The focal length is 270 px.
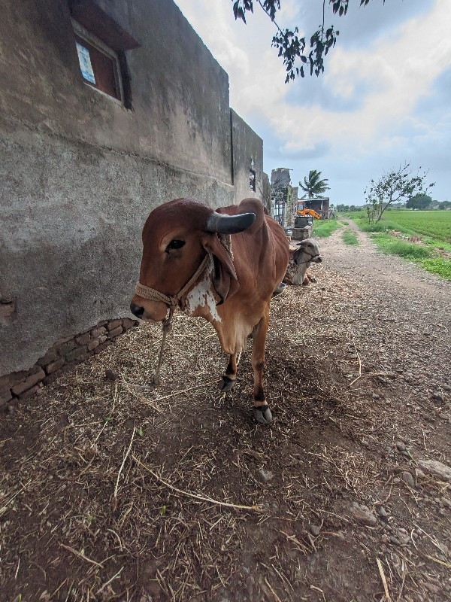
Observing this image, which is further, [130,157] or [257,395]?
[130,157]

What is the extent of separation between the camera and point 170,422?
215 cm

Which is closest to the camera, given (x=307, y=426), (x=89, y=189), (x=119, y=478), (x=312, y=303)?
(x=119, y=478)

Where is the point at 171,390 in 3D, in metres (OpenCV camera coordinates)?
(-0.50, 0.83, 2.52)

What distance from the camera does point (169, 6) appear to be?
3598 millimetres

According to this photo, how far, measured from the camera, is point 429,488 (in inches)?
63.9

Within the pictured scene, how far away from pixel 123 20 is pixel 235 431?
4.18m

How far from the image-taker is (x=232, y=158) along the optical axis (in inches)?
257

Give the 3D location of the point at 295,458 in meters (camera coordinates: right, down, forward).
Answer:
(0.47, 1.06, 1.82)

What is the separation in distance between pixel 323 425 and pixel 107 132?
3.48 metres

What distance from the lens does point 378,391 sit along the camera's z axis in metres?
2.46

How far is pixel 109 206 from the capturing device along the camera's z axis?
9.71 feet

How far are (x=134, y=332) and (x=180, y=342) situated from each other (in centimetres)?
65

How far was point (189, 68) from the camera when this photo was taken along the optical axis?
13.9 feet

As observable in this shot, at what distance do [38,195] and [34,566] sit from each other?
246 centimetres

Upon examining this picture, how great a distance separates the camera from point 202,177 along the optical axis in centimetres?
485

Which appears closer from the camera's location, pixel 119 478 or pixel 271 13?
pixel 119 478

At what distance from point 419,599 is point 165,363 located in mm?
2369

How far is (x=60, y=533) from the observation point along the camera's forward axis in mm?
1439

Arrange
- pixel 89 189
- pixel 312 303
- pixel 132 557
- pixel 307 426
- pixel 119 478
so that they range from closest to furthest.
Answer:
1. pixel 132 557
2. pixel 119 478
3. pixel 307 426
4. pixel 89 189
5. pixel 312 303

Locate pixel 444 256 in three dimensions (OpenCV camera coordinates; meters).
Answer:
(7.11, -1.45, 8.76)

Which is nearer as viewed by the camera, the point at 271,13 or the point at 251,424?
the point at 251,424

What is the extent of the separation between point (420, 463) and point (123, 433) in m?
2.08
